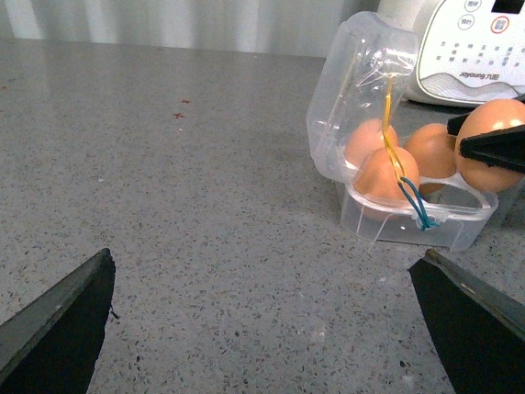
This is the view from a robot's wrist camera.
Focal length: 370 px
- left/right shift for the egg seen at x=501, y=113 (m; use signs: + is right): +0.154
- gripper advance needed to reach the egg seen at x=501, y=113 (m): 0.132
